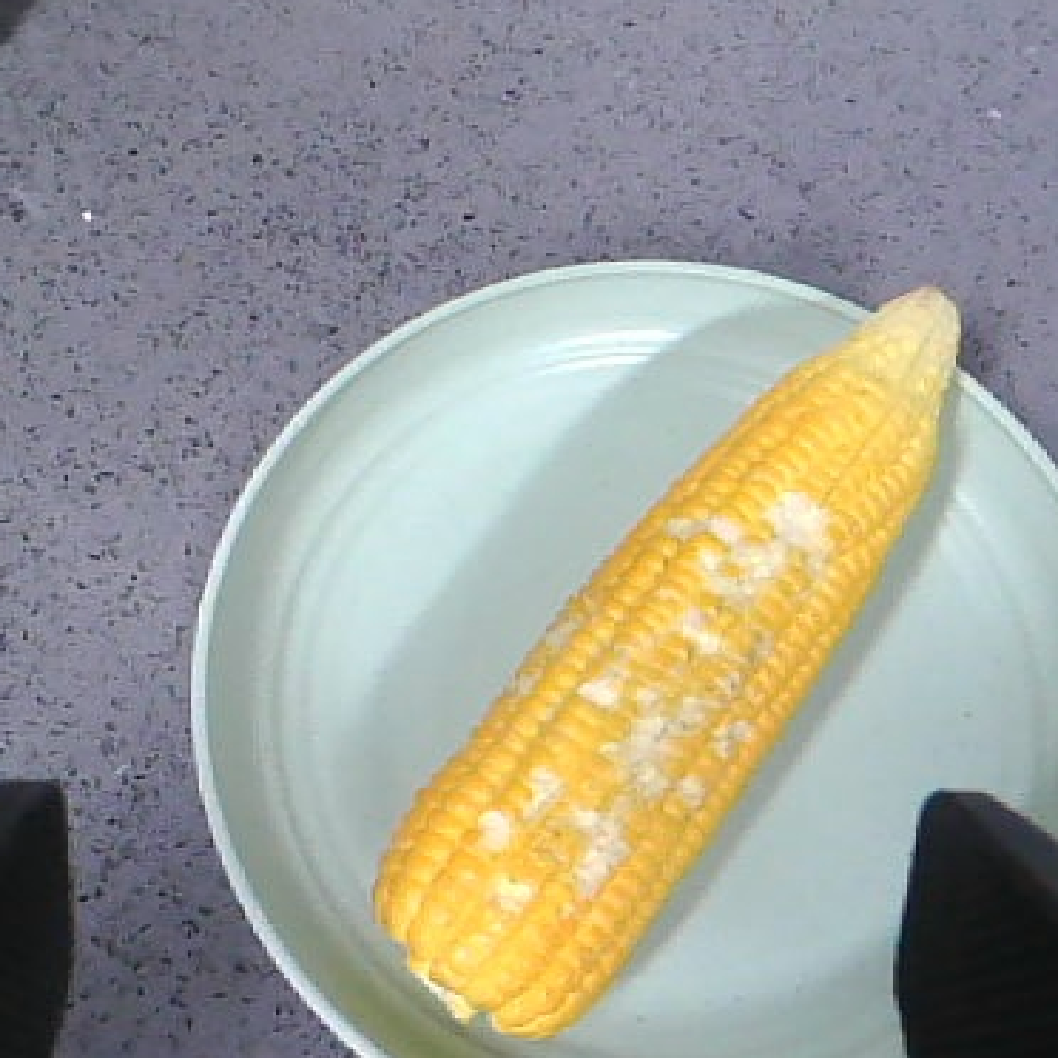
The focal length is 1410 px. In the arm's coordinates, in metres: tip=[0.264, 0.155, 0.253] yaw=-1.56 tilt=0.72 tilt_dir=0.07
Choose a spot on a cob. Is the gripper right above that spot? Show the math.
Cob: at (672, 684)
Going straight down, the gripper lands at: (521, 973)
Gap right in the picture ~ 0.028 m
Gap up in the picture ~ 0.050 m
Picture right, in the arm's axes = (cos(yaw), sin(yaw)) = (cos(-1.56), sin(-1.56)) = (0.011, -1.000)
Picture up, in the arm's axes = (-sin(yaw), cos(yaw)) = (1.000, 0.011)
Move = gap right * picture right + gap up * picture up = 0.028 * (0.011, -1.000) + 0.050 * (1.000, 0.011) = (0.050, -0.027) m
New position = tip + move = (0.264, 0.155) + (0.050, -0.027) = (0.314, 0.128) m
Distance to move = sqrt(0.050**2 + (-0.027)**2) = 0.057 m
Lined up (within 0.02 m)? 0.057 >= 0.02, so no
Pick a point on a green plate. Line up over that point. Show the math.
Green plate: at (419, 530)
Going straight down, the gripper lands at: (521, 973)
Gap right in the picture ~ -0.024 m
Gap up in the picture ~ 0.097 m
Picture right, in the arm's axes = (cos(yaw), sin(yaw)) = (cos(-1.56), sin(-1.56)) = (0.011, -1.000)
Picture up, in the arm's axes = (-sin(yaw), cos(yaw)) = (1.000, 0.011)
Move = gap right * picture right + gap up * picture up = -0.024 * (0.011, -1.000) + 0.097 * (1.000, 0.011) = (0.097, 0.025) m
New position = tip + move = (0.264, 0.155) + (0.097, 0.025) = (0.361, 0.180) m
Distance to move = sqrt(0.097**2 + 0.025**2) = 0.100 m
Lined up to begin with (within 0.02 m)? 0.100 >= 0.02, so no
